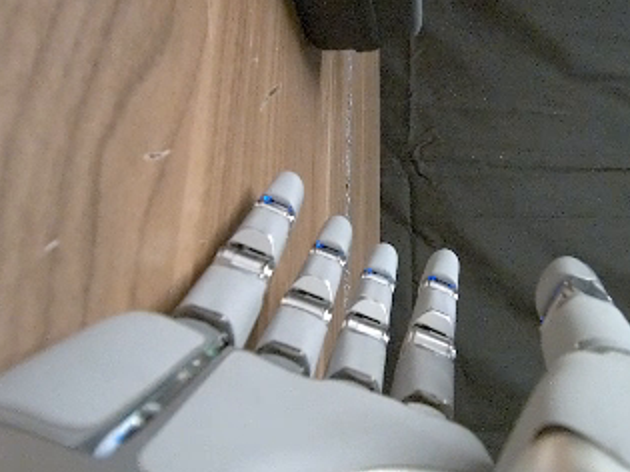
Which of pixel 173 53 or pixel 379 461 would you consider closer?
pixel 379 461

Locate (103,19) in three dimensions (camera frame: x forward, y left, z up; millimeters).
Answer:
(129, 53, 51)

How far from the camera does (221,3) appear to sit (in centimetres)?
19.9

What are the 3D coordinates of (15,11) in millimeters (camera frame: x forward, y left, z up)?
(103, 59, 41)

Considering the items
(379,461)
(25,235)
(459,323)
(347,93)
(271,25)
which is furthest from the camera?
(459,323)

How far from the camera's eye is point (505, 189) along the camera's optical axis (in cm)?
66.4

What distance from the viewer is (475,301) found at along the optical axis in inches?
23.63

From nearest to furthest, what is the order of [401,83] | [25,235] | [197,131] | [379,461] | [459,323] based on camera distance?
[379,461], [25,235], [197,131], [459,323], [401,83]

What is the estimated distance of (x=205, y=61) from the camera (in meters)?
0.182

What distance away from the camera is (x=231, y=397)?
71mm

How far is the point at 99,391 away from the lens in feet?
0.223

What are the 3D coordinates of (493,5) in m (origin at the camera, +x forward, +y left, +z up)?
(0.821, -0.336, 0.395)

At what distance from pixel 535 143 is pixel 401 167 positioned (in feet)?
0.717

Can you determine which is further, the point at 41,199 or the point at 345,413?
the point at 41,199

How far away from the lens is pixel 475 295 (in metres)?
0.604

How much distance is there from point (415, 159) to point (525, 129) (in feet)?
0.609

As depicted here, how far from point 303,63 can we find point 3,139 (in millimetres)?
250

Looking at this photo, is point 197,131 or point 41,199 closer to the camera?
point 41,199

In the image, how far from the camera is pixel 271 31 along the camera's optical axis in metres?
0.260

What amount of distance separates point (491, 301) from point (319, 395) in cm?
58.2

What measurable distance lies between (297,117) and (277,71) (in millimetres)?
39

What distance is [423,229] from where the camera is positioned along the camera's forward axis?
66.8 cm
